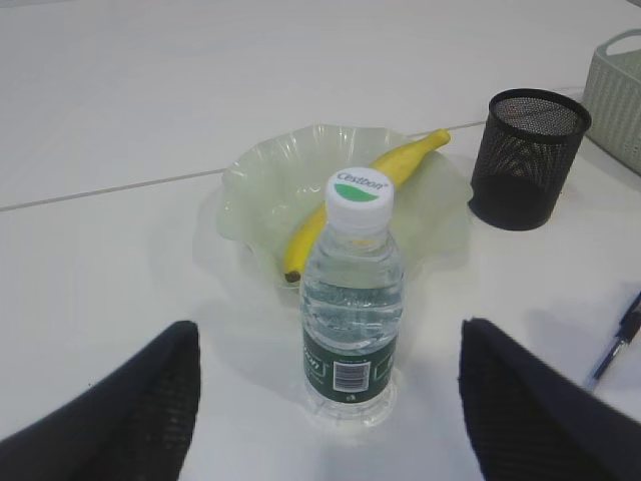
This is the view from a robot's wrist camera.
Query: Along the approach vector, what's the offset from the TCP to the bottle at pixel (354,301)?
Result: 12.0 centimeters in the pointing direction.
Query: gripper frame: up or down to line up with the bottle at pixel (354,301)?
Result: Shift down.
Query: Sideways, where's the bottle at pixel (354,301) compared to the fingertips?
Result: Approximately 1.4 centimeters to the right.
